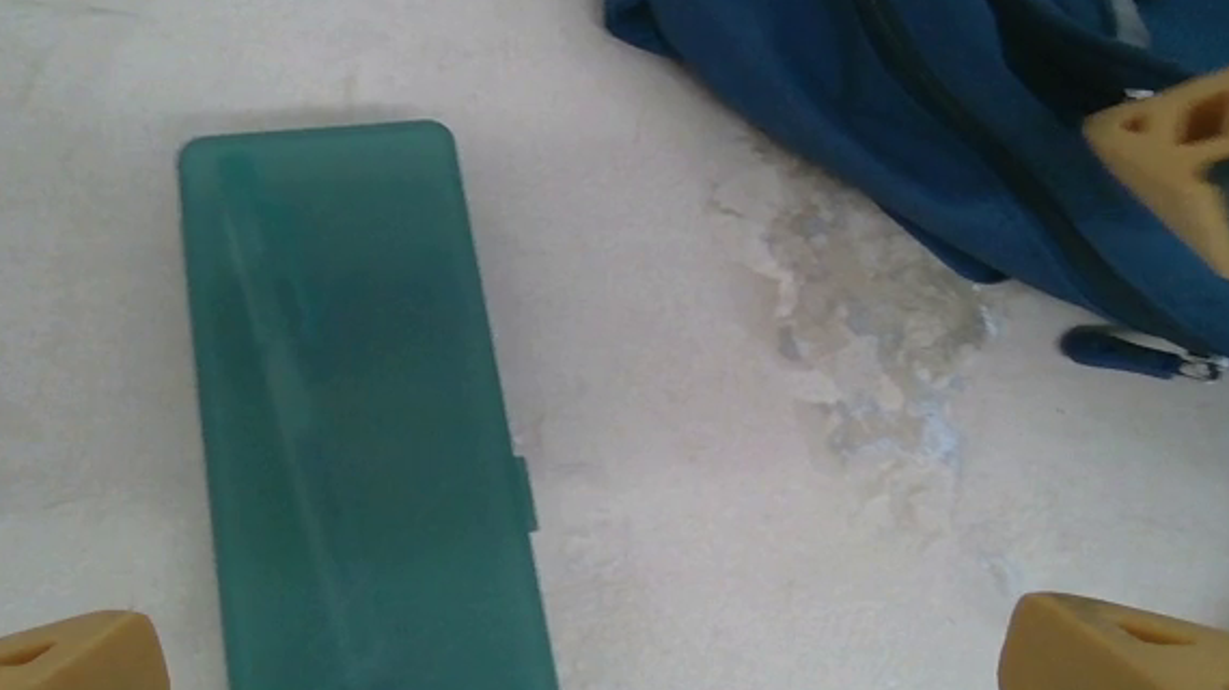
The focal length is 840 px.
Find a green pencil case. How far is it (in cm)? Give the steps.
Location: (371, 490)
Edge pixels: (212, 516), (527, 482)
Span in the image = √((527 − 212)² + (516 − 482)²) = 317 px
Real span ≈ 7.0 cm
Distance = focal length × real span / span in the image = 840 × 7.0 / 317 = 18.5 cm
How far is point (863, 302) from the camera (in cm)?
25.8
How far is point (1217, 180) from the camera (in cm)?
14.5
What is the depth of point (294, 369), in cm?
19.4
